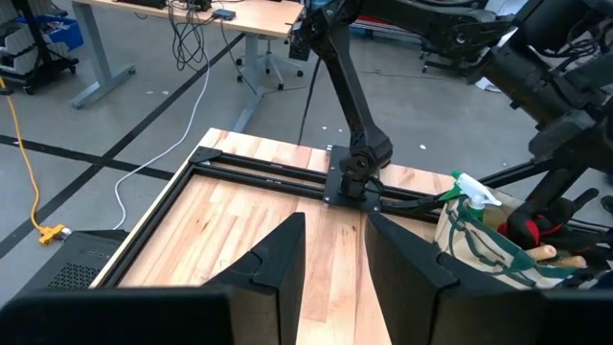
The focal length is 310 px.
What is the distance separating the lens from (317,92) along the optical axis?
2.931 meters

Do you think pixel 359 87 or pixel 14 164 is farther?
pixel 14 164

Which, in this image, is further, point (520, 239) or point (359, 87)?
point (359, 87)

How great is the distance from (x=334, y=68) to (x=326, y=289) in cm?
39.6

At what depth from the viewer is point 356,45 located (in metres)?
4.040

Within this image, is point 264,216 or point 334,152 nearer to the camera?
point 264,216

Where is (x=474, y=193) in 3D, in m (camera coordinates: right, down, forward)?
(0.287, 0.031, 0.536)

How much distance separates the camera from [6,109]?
212.4cm

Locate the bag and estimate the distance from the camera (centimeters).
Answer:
(476, 250), 52.5 centimeters

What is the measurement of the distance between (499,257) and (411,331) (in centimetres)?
51.3

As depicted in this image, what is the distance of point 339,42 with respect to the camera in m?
0.555

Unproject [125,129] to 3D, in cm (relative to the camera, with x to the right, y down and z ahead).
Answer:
(-128.1, -31.8, 215.2)

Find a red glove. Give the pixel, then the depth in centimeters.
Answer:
[529, 230], 46.2 centimeters

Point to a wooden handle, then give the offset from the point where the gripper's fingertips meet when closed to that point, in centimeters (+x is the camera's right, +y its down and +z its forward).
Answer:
(548, 253), offset (33.0, 9.2, 32.6)

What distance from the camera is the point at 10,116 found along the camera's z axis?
207.7cm

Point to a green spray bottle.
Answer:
[468, 188]

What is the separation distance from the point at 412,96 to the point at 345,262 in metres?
2.896

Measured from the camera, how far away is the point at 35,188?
1667 mm

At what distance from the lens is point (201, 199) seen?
652 mm

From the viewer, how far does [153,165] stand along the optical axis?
192.4 cm

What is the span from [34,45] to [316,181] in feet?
9.013
